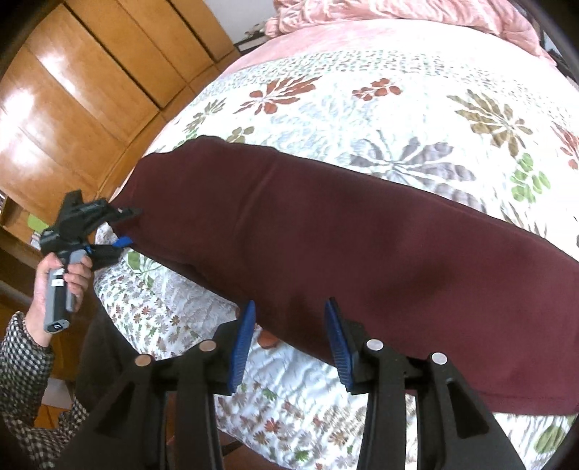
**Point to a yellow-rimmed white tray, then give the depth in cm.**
I can't spot any yellow-rimmed white tray.

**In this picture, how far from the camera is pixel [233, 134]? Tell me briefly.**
Roughly 32.8 cm.

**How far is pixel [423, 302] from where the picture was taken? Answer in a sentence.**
It's about 12.9 cm away.

